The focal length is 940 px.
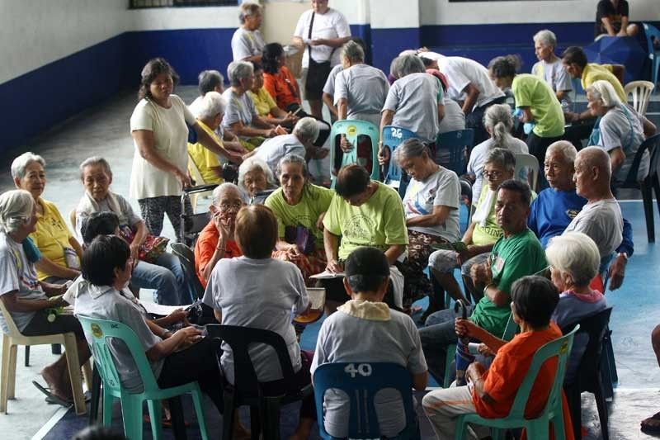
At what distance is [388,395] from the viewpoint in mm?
3682

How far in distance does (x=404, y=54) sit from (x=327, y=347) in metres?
4.63

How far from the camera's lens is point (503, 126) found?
262 inches

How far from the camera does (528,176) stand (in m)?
6.73

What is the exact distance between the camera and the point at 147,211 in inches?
250

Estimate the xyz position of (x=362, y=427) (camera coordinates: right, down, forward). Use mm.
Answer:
(128, 813, 3707)

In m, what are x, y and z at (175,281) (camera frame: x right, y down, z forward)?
(-0.92, 0.36, 5.59)

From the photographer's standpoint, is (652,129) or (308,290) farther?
(652,129)

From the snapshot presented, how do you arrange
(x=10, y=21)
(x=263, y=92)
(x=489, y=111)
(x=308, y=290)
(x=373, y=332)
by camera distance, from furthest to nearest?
(x=10, y=21)
(x=263, y=92)
(x=489, y=111)
(x=308, y=290)
(x=373, y=332)

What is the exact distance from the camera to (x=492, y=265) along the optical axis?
179 inches

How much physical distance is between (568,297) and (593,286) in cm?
53

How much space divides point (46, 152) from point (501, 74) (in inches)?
220

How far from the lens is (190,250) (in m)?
5.28

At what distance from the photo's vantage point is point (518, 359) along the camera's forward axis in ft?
12.0

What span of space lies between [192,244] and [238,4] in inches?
386

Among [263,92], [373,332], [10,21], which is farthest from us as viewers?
[10,21]

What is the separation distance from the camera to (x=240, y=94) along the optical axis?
8.11m

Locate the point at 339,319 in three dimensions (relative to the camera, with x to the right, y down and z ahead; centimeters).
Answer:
(4, 39, 371)

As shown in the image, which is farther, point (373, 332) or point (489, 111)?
point (489, 111)

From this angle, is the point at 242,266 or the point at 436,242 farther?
the point at 436,242

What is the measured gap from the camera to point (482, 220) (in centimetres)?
561

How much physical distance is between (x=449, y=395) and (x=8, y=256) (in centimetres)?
234

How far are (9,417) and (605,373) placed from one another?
3118mm
